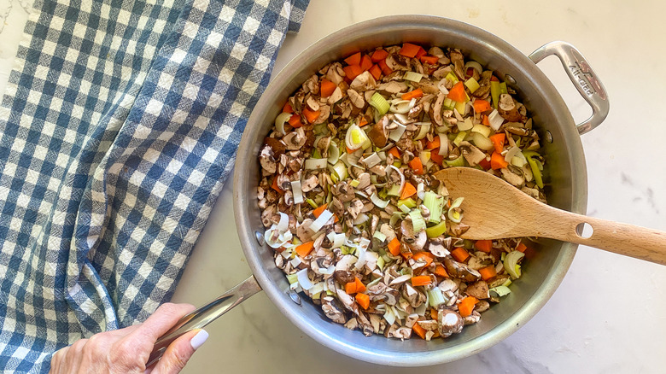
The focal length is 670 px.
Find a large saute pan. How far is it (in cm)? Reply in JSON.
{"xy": [556, 189], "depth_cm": 62.4}
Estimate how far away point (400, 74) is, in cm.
64.8
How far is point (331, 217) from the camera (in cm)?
64.5
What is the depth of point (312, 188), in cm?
64.7
